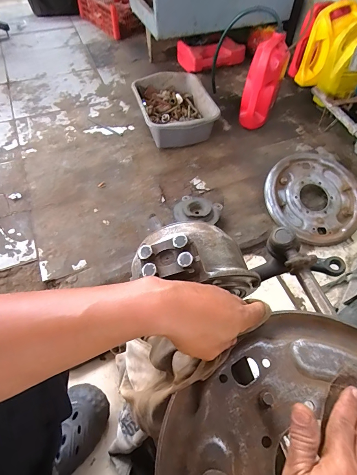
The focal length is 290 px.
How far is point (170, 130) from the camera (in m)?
1.042
